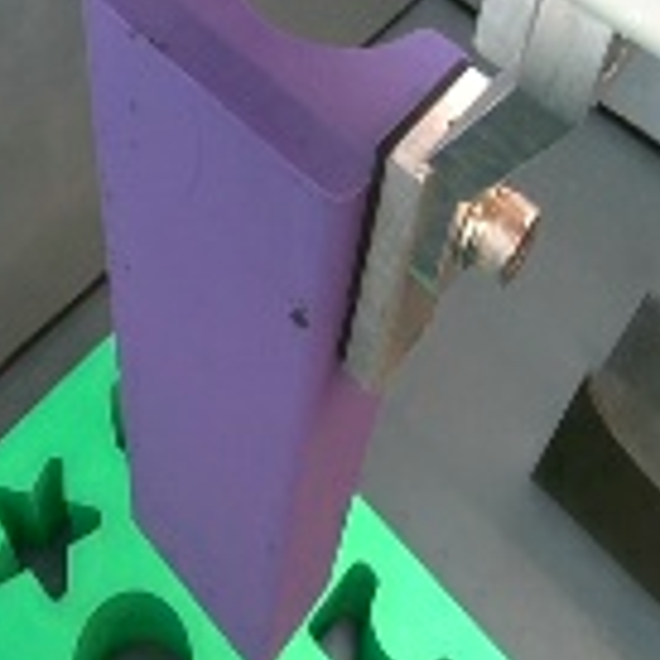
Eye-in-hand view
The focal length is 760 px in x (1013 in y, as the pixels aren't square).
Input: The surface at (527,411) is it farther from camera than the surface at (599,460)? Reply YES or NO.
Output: YES
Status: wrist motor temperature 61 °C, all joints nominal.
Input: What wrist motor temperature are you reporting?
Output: 61 °C
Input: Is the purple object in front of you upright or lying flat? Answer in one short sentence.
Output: The purple object is upright.
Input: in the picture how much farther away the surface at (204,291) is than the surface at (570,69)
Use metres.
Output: around 0.052 m
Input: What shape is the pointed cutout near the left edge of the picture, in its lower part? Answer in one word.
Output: Star
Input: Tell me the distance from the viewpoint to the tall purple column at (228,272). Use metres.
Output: around 0.140 m
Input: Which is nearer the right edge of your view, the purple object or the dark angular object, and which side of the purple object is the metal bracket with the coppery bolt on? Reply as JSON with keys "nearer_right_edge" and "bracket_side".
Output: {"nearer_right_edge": "dark angular object", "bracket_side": "right"}
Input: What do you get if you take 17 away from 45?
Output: It's 28
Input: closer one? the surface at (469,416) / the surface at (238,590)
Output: the surface at (238,590)
